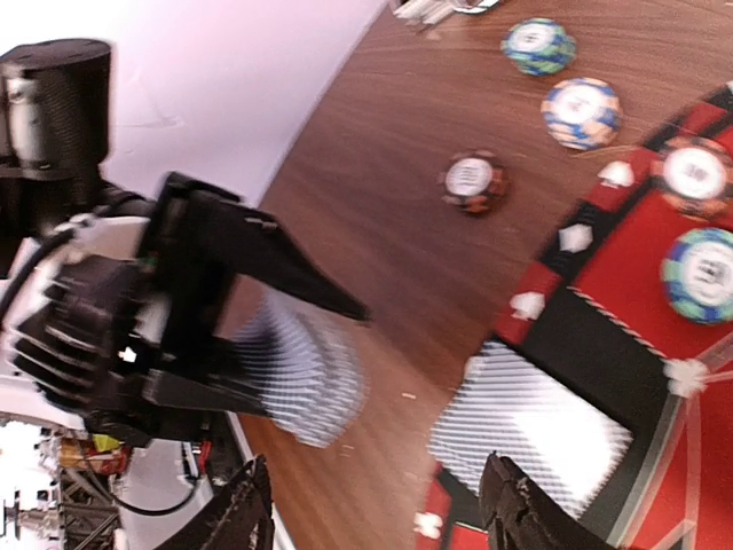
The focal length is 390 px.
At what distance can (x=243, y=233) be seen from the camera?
0.146 metres

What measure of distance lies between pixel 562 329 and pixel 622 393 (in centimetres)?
4.3

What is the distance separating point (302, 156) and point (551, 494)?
1.281 feet

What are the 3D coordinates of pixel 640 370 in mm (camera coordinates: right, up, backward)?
(117, -43, -138)

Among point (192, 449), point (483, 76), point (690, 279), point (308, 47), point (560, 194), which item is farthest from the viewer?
point (308, 47)

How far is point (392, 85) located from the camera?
0.339 metres

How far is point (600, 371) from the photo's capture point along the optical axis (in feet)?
0.496

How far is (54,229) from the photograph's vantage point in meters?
0.155

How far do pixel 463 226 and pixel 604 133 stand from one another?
10.3 centimetres

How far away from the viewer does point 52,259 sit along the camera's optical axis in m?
0.083

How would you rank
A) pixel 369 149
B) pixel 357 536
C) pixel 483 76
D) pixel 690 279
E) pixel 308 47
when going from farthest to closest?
1. pixel 308 47
2. pixel 369 149
3. pixel 483 76
4. pixel 357 536
5. pixel 690 279

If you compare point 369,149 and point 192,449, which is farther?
point 192,449

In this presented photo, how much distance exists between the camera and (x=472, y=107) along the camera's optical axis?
0.259 metres

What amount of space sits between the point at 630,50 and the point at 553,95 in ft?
0.220

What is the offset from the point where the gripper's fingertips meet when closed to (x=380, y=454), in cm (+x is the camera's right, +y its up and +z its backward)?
(0.4, -6.0, -13.3)

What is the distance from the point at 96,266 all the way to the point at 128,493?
0.756 meters

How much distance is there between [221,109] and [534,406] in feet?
1.557

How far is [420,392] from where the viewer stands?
0.724 ft

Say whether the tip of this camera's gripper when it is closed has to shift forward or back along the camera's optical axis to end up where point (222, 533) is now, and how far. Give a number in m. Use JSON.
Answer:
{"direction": "back", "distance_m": 0.032}

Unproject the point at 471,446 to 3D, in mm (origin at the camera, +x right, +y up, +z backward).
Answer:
(51, -89, -181)

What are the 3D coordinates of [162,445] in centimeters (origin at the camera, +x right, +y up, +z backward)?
(-31.4, -25.9, -48.3)

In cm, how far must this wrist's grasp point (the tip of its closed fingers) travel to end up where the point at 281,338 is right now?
9.7

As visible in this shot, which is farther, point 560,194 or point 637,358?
point 560,194

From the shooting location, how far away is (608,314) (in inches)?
6.15

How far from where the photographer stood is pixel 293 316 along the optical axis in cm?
15.7

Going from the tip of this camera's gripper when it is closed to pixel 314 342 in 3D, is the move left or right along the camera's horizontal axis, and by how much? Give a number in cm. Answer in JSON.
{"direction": "left", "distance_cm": 2.4}

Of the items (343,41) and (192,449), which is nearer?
(192,449)
